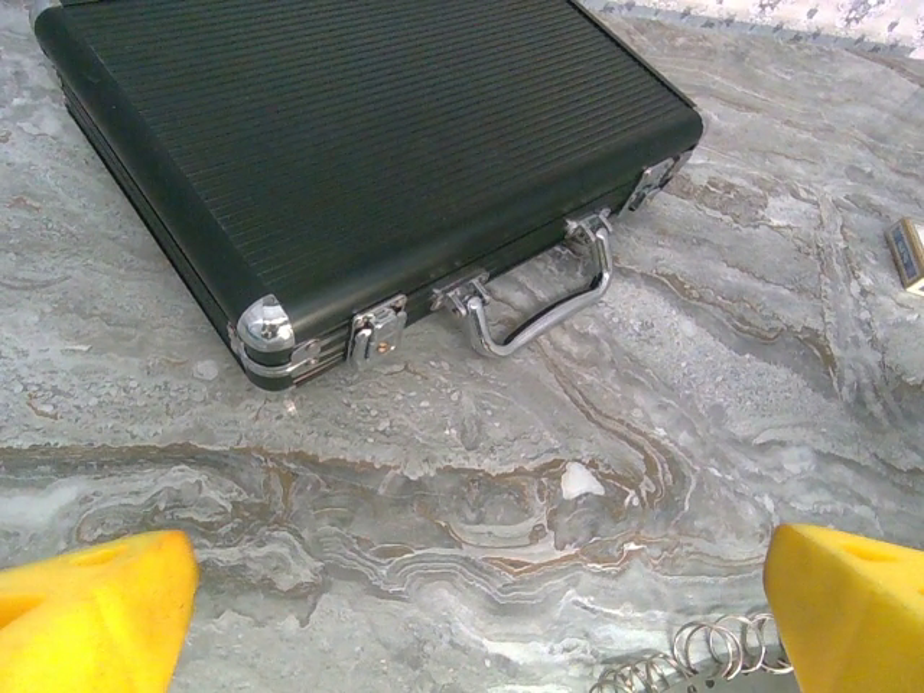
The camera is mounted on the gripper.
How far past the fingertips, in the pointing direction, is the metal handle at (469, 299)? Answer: Around 18cm forward.
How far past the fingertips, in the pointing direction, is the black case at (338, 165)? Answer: Around 19cm forward.
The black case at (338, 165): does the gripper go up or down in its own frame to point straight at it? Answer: Move up.
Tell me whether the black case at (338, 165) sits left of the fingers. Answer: yes
